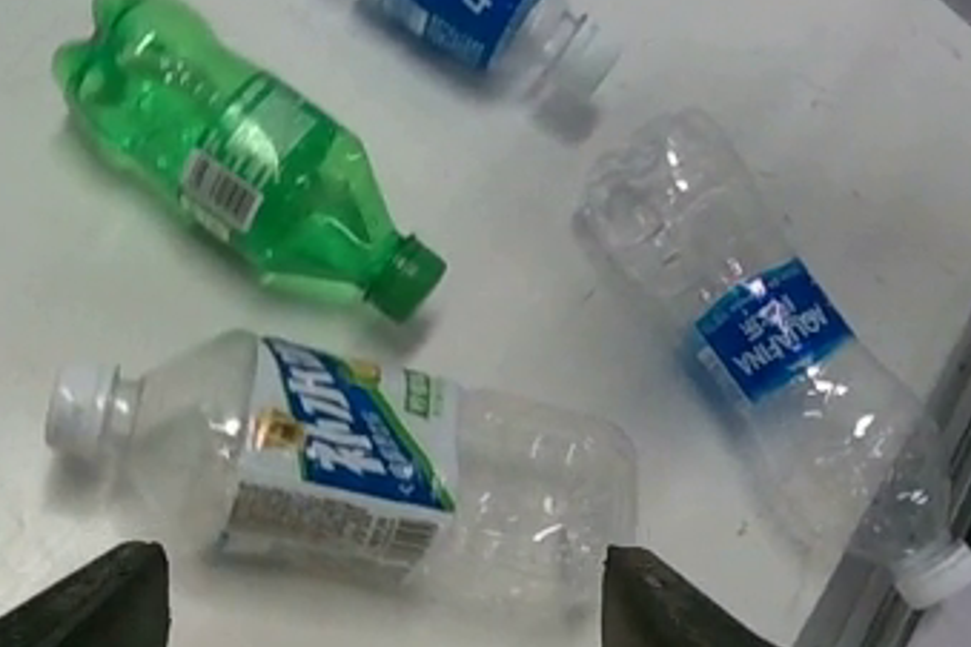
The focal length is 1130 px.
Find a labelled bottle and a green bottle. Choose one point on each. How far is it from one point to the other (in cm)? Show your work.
Labelled bottle: pixel (846, 450), depth ~ 45.2 cm
Green bottle: pixel (247, 161), depth ~ 39.7 cm
Offset across the image ~ 25.4 cm
Depth offset = 45.2 - 39.7 = 5.5 cm
Total distance = sqrt(offset across the image**2 + depth offset**2) = sqrt(25.4**2 + 5.5**2) = 26.0 cm
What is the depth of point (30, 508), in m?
0.381
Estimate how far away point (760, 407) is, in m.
0.456
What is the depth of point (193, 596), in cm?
38.7
